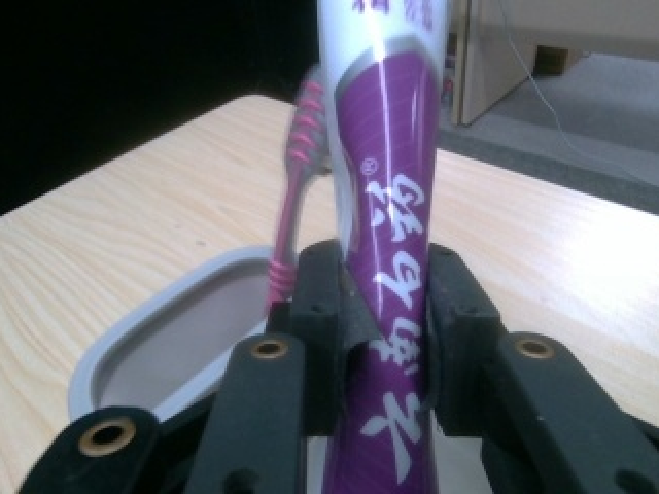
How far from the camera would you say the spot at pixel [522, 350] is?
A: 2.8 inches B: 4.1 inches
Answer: A
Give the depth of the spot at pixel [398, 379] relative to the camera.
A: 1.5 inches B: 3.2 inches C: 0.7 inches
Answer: B
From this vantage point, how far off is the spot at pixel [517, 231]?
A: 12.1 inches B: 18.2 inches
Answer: A
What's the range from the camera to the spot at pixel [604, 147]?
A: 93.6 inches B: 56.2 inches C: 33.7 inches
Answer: B
